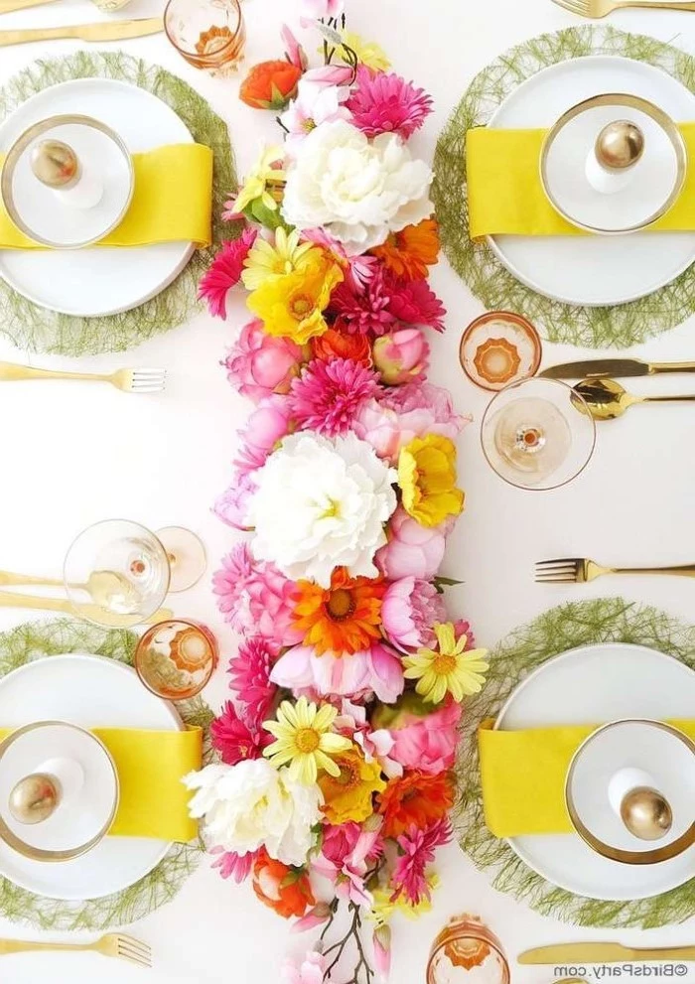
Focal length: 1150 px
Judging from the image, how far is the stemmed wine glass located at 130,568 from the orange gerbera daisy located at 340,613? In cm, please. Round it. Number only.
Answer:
29
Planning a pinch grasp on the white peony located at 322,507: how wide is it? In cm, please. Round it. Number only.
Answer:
14
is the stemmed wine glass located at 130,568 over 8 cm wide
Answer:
yes
